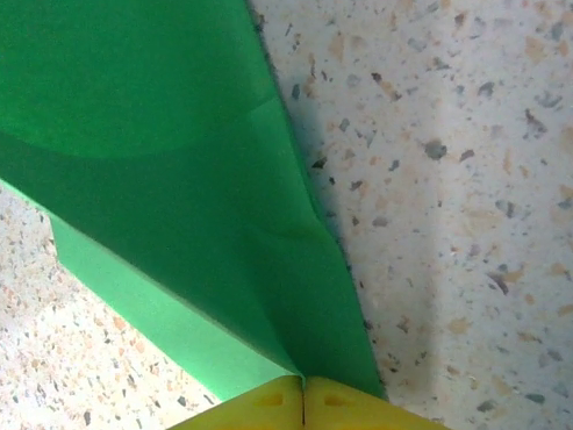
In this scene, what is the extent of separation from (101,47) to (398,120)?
0.072 m

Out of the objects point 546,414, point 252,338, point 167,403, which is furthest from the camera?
point 167,403

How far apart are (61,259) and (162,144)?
6.8 centimetres

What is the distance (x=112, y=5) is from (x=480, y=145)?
89 millimetres

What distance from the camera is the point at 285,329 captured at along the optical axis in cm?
9.3

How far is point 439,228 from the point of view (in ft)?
0.257

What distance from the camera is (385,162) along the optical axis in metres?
0.083

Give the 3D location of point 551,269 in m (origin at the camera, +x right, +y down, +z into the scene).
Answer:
(0.041, 0.008, 0.069)

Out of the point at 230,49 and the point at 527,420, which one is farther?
the point at 230,49

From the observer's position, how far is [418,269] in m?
0.081

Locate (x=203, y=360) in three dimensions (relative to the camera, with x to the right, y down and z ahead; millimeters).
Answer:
(-21, 36, 112)

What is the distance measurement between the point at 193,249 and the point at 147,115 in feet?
0.110

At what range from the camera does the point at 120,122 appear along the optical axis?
106 mm

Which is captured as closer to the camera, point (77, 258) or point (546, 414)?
point (546, 414)

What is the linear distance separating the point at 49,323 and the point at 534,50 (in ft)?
0.523

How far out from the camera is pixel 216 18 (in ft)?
0.319

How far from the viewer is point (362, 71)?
8.4 centimetres

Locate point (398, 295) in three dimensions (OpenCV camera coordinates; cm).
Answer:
(2.1, 1.5, 8.4)

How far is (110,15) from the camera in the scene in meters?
0.109

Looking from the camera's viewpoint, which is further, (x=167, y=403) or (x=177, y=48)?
(x=167, y=403)

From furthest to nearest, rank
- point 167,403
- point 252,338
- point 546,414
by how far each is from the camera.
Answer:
point 167,403, point 252,338, point 546,414

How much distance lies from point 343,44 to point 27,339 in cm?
15.2

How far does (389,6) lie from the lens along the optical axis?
8.0cm
